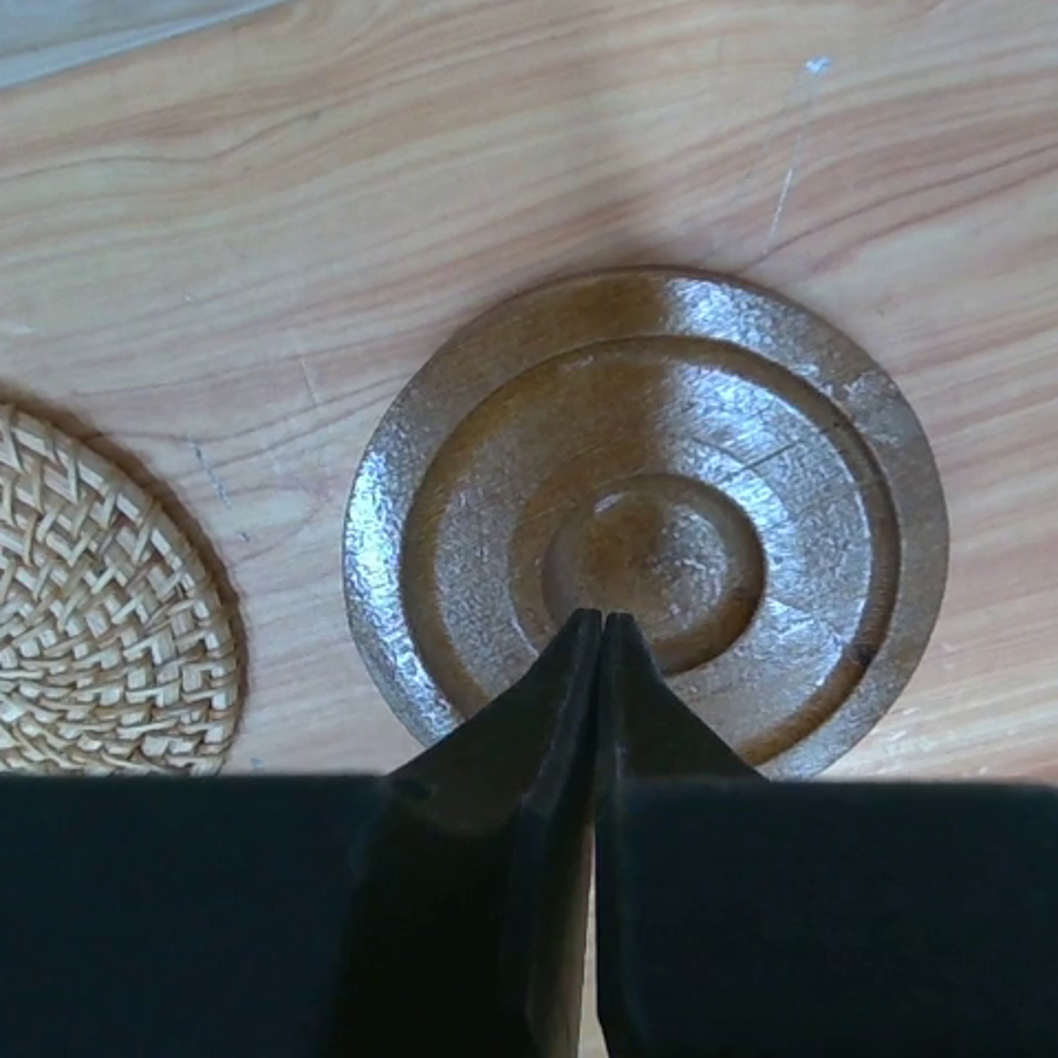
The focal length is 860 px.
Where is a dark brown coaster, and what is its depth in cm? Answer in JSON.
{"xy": [673, 450], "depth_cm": 14.9}
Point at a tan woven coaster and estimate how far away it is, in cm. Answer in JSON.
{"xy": [89, 660], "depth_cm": 16.1}
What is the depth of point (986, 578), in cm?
17.0
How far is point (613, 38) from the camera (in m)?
0.133
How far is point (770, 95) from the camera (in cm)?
13.7
